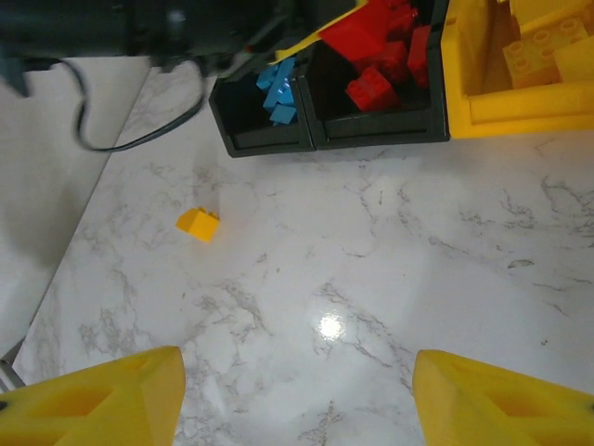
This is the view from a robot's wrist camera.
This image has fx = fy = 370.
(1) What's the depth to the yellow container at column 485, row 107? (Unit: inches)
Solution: 9.6 inches
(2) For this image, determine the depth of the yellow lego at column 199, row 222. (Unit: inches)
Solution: 16.1 inches
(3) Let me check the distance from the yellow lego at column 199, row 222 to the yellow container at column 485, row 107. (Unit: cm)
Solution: 29.9 centimeters
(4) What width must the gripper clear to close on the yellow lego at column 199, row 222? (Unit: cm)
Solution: 4.1 centimeters
